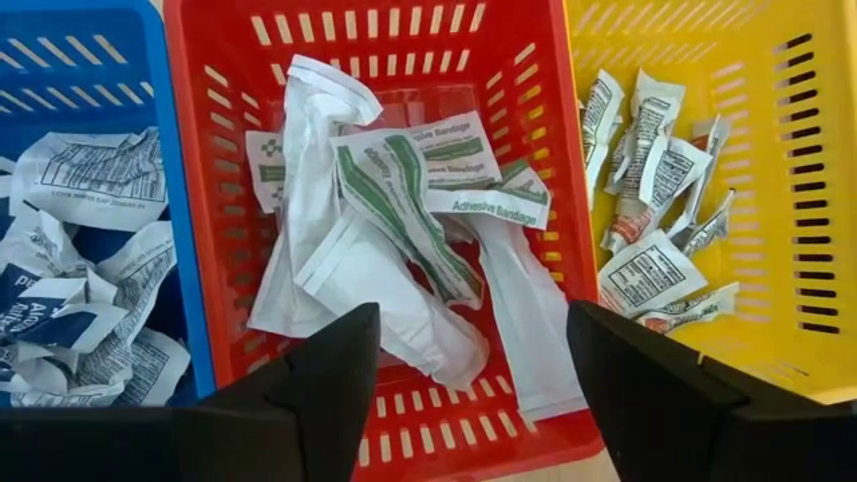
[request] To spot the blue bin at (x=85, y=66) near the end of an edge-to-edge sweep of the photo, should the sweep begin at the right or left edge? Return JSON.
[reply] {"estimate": "right"}
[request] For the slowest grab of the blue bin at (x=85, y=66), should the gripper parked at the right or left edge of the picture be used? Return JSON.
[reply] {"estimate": "right"}
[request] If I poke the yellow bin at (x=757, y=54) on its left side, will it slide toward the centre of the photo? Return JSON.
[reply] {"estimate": "no"}
